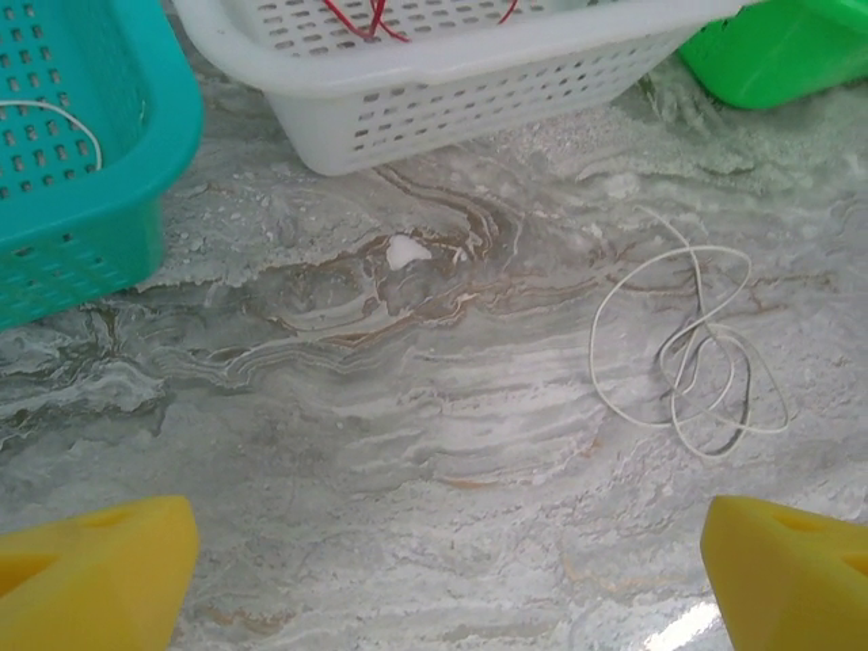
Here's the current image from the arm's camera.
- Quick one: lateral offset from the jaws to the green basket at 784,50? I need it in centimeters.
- 17.6 centimeters right
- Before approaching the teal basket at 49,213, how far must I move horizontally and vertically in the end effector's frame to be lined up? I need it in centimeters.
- 9.8 centimeters left, then 4.1 centimeters up
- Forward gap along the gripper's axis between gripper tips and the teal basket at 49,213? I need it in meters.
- 0.059 meters
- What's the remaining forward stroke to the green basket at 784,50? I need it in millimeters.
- 244 millimeters
